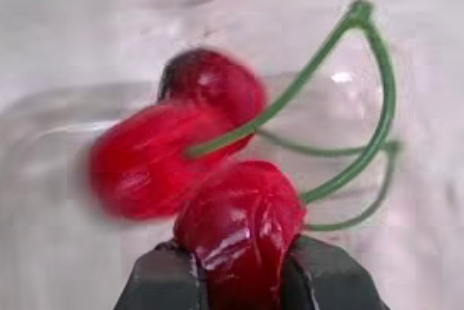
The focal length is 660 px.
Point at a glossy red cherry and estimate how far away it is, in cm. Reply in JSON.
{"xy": [210, 77], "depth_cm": 16.3}
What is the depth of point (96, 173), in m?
0.163
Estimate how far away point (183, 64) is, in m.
0.168
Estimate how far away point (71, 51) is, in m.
0.198
